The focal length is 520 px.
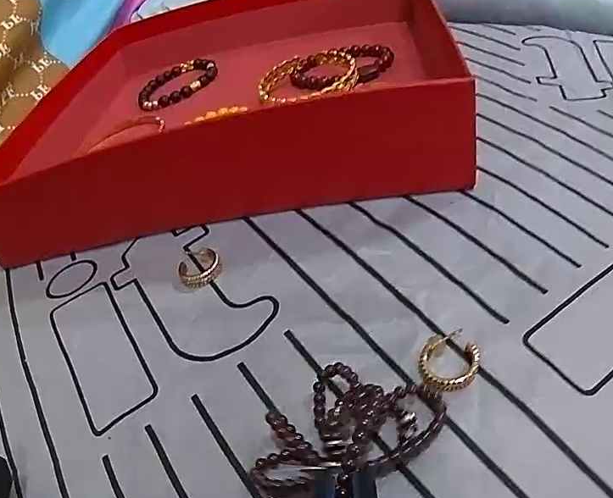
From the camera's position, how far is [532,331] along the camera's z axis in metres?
0.15

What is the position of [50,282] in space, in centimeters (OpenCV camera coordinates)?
(-12.1, 1.1, 22.9)

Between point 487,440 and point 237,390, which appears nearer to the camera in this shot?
point 487,440

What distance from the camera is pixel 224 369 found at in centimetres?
16.8

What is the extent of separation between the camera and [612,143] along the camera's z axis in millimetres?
218

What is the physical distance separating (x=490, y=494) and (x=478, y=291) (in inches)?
2.77

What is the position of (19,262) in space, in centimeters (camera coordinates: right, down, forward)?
(-14.9, 0.0, 24.5)

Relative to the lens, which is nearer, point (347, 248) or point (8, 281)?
point (347, 248)

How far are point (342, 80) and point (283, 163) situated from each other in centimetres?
10.5

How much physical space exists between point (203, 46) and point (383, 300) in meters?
0.31

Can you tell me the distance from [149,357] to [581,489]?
0.15 meters

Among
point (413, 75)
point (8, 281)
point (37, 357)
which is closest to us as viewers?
point (37, 357)

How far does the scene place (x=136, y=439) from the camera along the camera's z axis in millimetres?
155

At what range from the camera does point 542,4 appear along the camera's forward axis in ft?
1.10

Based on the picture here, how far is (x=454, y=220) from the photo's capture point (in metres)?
0.20

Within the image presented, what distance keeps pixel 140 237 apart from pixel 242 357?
96mm

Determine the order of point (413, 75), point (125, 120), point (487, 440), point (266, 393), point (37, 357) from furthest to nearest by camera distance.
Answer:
1. point (125, 120)
2. point (413, 75)
3. point (37, 357)
4. point (266, 393)
5. point (487, 440)

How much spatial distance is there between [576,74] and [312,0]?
20.1cm

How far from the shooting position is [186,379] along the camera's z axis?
0.17 meters

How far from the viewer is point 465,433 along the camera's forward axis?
0.13 m

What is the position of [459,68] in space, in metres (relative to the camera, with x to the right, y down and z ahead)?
(0.060, -0.076, 0.200)

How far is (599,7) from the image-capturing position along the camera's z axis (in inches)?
12.46

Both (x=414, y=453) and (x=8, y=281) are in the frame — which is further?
(x=8, y=281)
